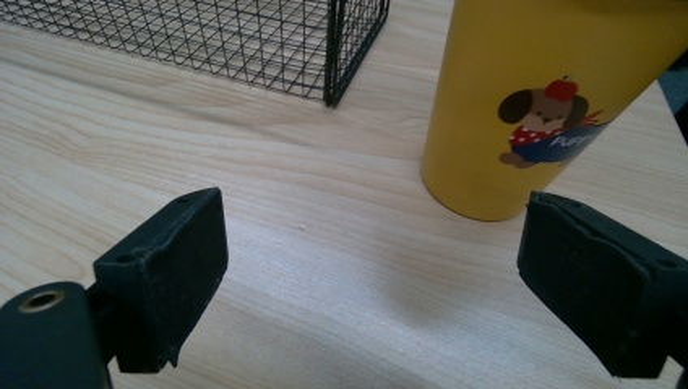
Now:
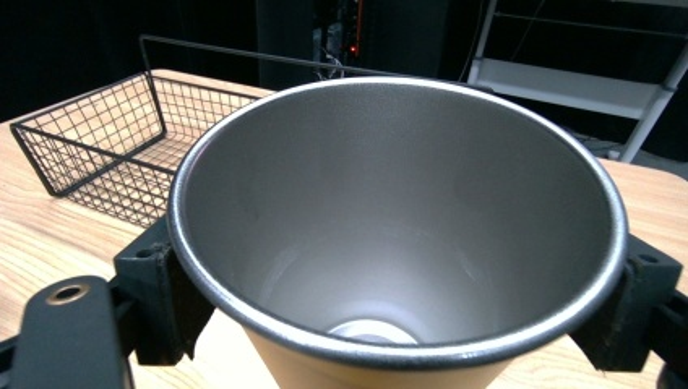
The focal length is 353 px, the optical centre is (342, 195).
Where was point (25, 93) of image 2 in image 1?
out of view
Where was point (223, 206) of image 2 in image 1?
out of view
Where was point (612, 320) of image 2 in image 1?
on the gripper
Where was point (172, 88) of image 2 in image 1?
out of view
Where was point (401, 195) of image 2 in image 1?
out of view
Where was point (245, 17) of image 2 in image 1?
out of view
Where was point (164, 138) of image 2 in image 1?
out of view
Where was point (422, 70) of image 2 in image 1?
out of view
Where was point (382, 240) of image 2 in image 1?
out of view
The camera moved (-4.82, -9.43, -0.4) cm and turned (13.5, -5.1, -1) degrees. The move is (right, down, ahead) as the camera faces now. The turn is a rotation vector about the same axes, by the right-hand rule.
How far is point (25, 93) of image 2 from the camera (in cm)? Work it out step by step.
Match in image 1: out of view, so can't triangulate
Estimated depth ≈ 104.1 cm
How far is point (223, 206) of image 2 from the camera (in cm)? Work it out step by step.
Match in image 1: out of view, so can't triangulate
Estimated depth ≈ 8.3 cm
